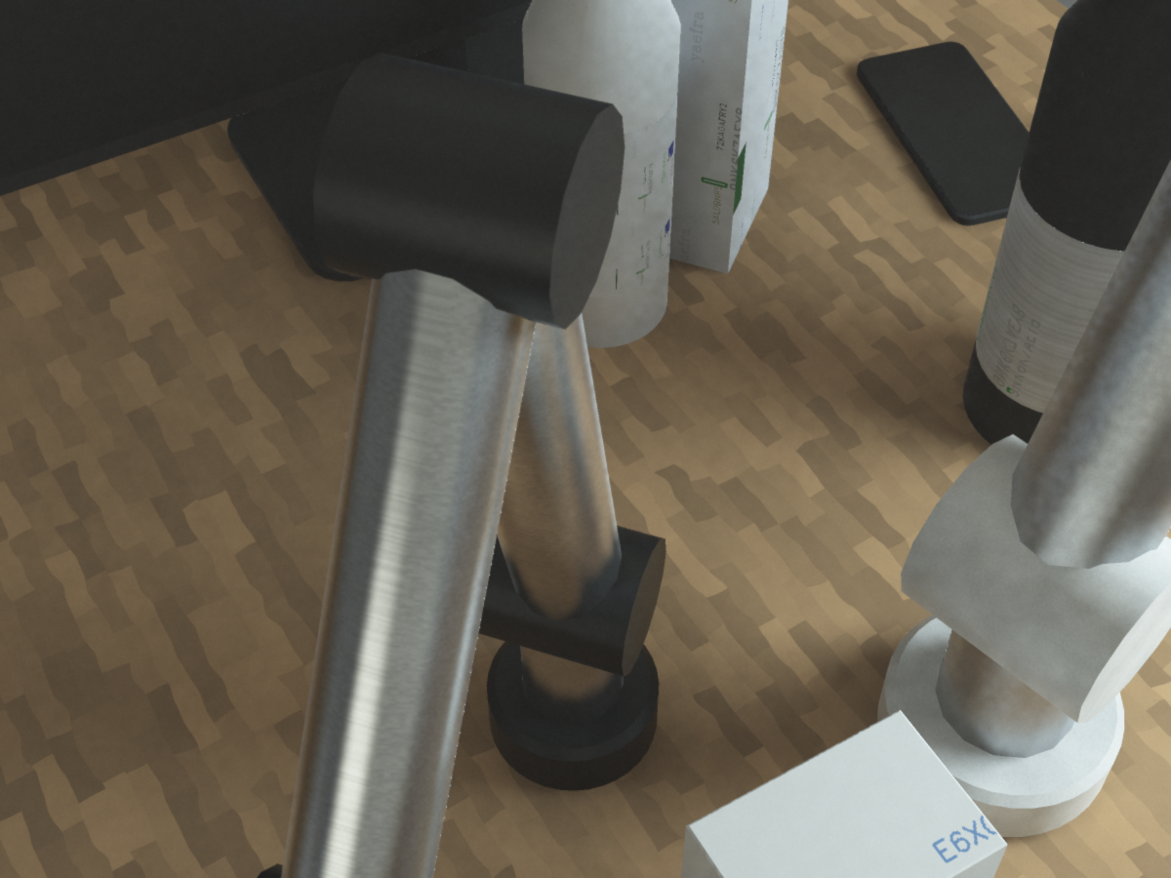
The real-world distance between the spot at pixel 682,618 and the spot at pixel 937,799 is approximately 25 cm.
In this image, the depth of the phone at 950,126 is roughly 103 cm.
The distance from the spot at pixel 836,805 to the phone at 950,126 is 57 cm.
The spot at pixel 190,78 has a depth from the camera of 90 cm.
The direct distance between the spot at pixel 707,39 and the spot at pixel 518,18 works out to 18 cm.
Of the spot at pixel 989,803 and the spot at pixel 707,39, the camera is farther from the spot at pixel 707,39.
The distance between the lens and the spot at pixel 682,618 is 81 cm.
